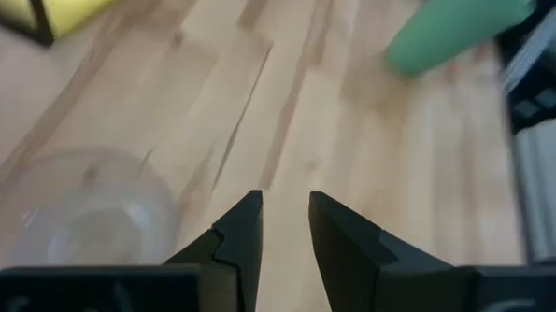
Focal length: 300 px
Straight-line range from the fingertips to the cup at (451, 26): 30.7 cm.
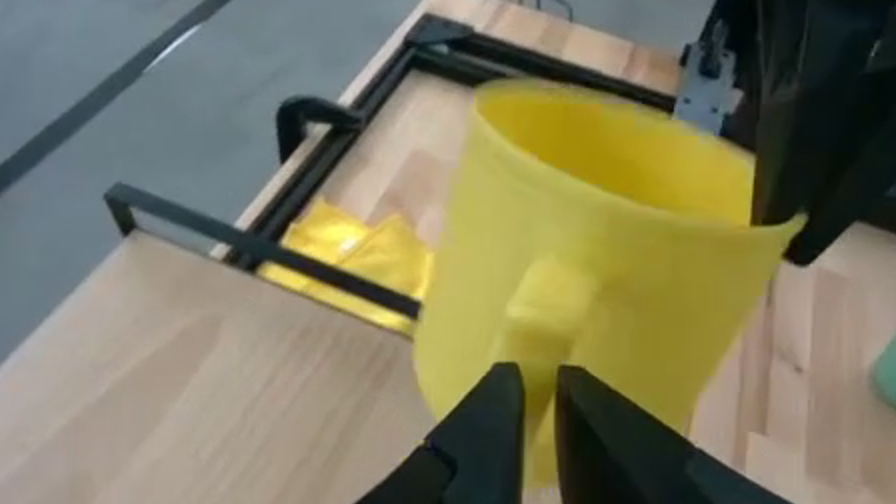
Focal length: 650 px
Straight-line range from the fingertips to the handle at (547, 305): 1.7 cm.
